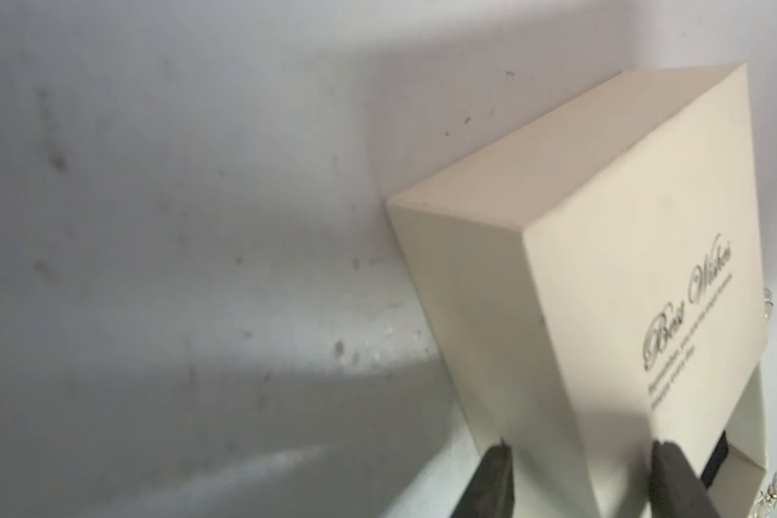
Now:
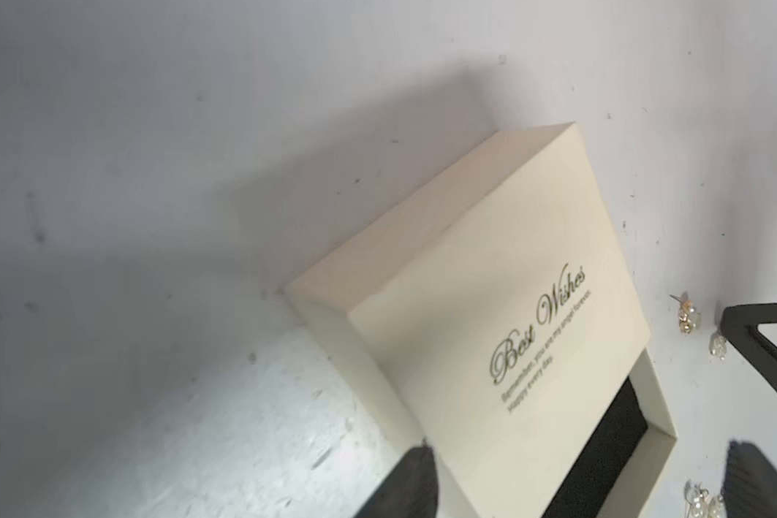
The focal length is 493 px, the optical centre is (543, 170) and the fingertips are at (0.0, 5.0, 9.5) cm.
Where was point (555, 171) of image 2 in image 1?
[720, 113]
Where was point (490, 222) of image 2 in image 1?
[665, 156]
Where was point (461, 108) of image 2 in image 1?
[601, 32]
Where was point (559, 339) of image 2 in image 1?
[702, 327]
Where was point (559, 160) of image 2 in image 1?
[725, 101]
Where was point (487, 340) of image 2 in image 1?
[646, 309]
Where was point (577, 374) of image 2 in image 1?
[708, 376]
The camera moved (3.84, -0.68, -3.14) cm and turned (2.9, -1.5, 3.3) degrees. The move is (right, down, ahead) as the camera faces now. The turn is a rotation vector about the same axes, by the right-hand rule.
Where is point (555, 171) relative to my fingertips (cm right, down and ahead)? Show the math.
Same point in image 1: (720, 113)
Lens distortion: small
Without the rotation = (720, 113) rotated by (-2.9, 1.5, -3.3) degrees = (731, 127)
Shift in x = 731 - 555 = 176 px
Pixels from centre = 731 - 543 = 188 px
Depth = (focal length * move right - pixels from centre * move ahead) / shift = (493 * 3.84 - 188 * (-3.14)) / 176 = (1893.12 - (-590.32)) / 176 = 2483.44 / 176 = 14.1 cm
Right of the camera = (x - centre x) * depth / focal length = (555 - 543) * 14.1 / 493 = 0.3 cm
Down from the camera = (y - centre y) * depth / focal length = (171 - 170) * 14.1 / 493 = 0.0 cm
From the fingertips = (right, down, depth) - fingertips = (0.3, 0.0, 14.1) - (0.0, 5.0, 9.5) = (0.3, -5.0, 4.6) cm
Between the fingers? no
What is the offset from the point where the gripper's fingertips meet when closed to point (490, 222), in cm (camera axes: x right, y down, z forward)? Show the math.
Same point in image 1: (665, 156)
Lens distortion: small
Without the rotation = (665, 156) rotated by (-2.9, 1.5, -3.3) degrees = (678, 174)
Shift in x = 678 - 490 = 188 px
Pixels from centre = 678 - 543 = 135 px
Depth = (focal length * move right - pixels from centre * move ahead) / shift = (493 * 3.84 - 135 * (-3.14)) / 188 = (1893.12 - (-423.9)) / 188 = 2317.02 / 188 = 12.3 cm
Right of the camera = (x - centre x) * depth / focal length = (490 - 543) * 12.3 / 493 = -1.3 cm
Down from the camera = (y - centre y) * depth / focal length = (222 - 170) * 12.3 / 493 = 1.3 cm
From the fingertips = (right, down, depth) - fingertips = (-1.3, 1.3, 12.3) - (0.0, 5.0, 9.5) = (-1.3, -3.7, 2.8) cm
Between the fingers? no
